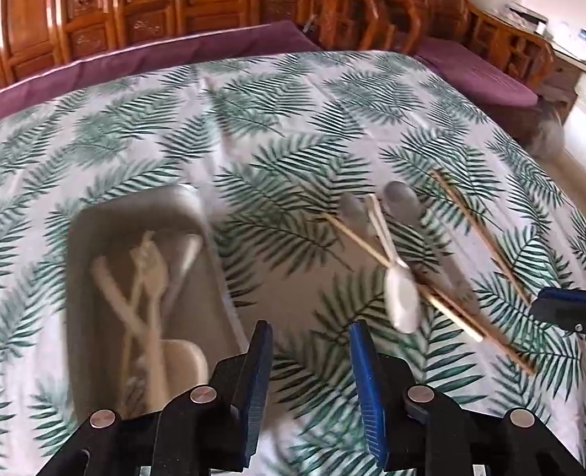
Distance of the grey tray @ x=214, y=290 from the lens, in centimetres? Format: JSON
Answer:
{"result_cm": 27.6}
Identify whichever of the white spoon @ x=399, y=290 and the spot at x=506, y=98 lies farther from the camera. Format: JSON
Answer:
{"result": "spot at x=506, y=98"}
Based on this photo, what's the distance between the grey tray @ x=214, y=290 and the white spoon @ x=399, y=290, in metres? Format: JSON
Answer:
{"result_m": 0.155}
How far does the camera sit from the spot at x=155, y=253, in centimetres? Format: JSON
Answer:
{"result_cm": 28.8}
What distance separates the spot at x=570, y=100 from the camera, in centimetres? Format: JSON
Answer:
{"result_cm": 121.7}
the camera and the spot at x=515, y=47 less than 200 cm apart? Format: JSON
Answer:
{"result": true}
